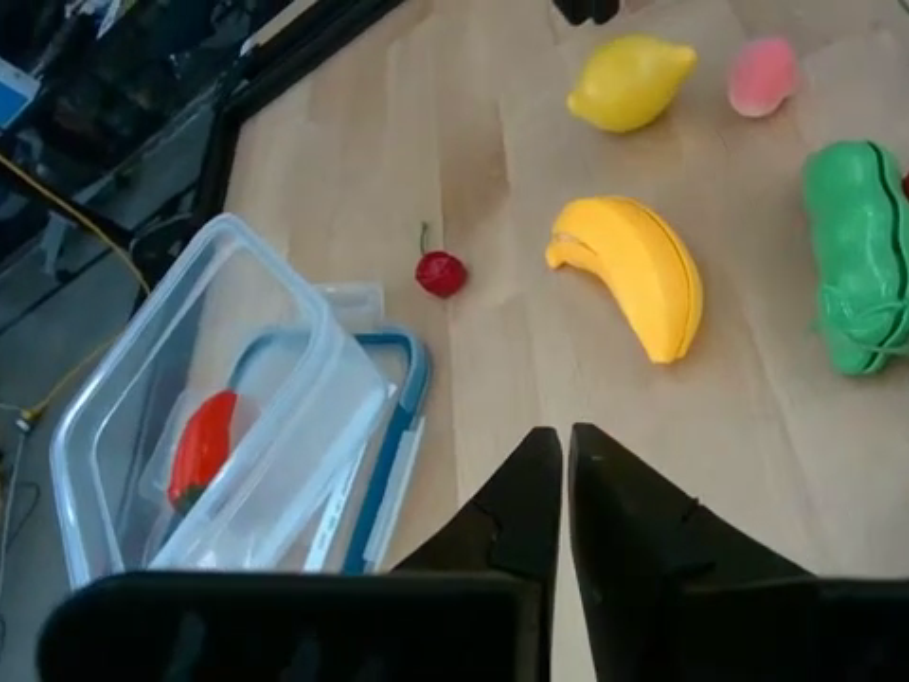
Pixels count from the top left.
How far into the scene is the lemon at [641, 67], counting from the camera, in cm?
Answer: Roughly 28.2 centimeters from the viewpoint.
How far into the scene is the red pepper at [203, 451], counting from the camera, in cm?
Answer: Roughly 34.4 centimeters from the viewpoint.
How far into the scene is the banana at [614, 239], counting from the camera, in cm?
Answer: Roughly 25.0 centimeters from the viewpoint.
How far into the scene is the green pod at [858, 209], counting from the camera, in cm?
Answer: Roughly 20.5 centimeters from the viewpoint.
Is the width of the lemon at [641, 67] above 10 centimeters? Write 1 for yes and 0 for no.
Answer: 0
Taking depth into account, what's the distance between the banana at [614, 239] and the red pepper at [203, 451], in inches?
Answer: Best guess: 10.1 inches.
